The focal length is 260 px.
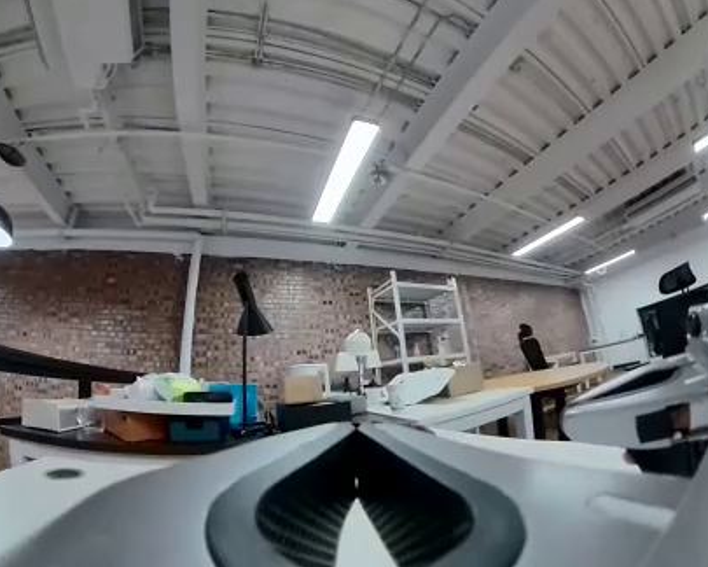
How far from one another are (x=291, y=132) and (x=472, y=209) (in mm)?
2593

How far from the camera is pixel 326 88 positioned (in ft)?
5.921

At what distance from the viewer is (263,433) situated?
2.146ft

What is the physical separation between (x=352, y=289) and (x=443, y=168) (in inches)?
70.57

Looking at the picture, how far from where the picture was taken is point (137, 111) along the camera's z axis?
62.50 inches

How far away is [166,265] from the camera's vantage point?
260.0 cm

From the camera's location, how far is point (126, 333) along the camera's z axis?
2.189 m

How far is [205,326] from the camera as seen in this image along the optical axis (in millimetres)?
2539

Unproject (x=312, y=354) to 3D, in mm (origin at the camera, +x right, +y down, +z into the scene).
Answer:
(-468, 792, 2865)

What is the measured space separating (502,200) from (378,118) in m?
1.997

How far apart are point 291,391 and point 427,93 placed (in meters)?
2.360

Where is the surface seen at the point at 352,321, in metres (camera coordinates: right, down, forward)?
(-0.020, 0.459, 3.199)

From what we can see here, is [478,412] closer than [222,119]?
Yes

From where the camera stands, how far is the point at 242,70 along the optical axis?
5.125 ft

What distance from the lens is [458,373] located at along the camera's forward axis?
1.109 meters

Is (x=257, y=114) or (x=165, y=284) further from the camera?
(x=165, y=284)

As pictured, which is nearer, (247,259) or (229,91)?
(229,91)

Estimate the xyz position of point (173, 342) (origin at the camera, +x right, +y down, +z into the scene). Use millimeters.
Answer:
(-1854, 593, 2364)

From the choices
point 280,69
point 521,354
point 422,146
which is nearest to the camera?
point 280,69

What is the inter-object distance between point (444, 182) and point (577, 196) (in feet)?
8.697

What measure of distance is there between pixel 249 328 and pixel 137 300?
2458 mm

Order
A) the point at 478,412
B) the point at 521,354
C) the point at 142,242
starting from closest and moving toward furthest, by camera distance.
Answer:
the point at 478,412
the point at 142,242
the point at 521,354

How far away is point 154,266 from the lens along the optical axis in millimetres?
2537
